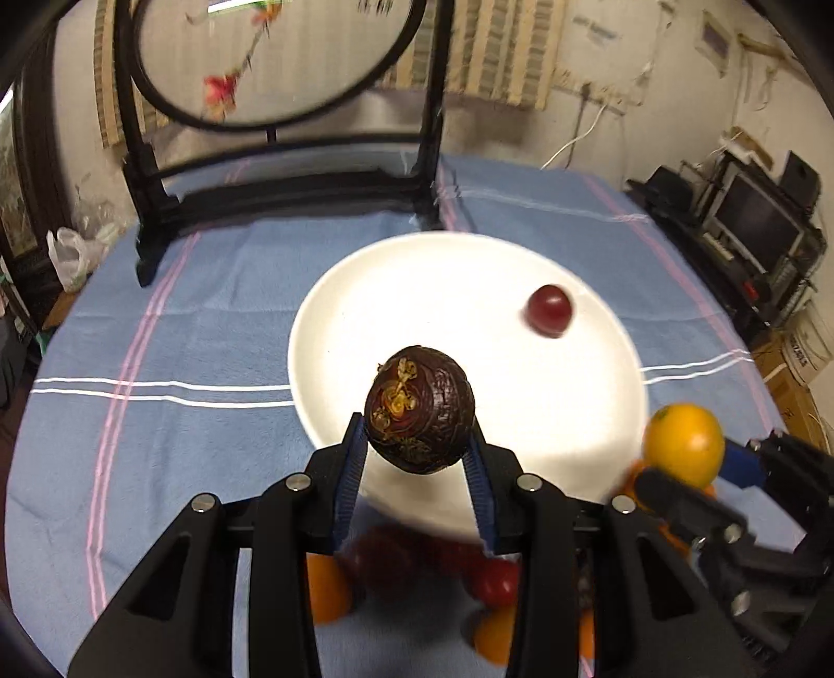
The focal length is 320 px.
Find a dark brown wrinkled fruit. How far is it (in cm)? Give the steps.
Position in the image: (421, 401)
Opposite edges: (401, 468), (440, 352)
Size in pixels = √((440 - 401)² + (468 - 352)²) = 122 px
Real size ≈ 4.3 cm
Depth = focal length × real size / size in pixels = 320 × 4.3 / 122 = 11.3 cm
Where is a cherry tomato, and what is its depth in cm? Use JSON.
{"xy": [548, 314], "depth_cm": 23.3}
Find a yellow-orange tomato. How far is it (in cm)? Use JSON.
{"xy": [331, 594], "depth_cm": 11.3}
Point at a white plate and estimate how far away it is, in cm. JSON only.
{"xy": [566, 401], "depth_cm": 21.7}
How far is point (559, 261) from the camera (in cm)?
34.1
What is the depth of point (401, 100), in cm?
77.1
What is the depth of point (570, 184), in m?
0.510
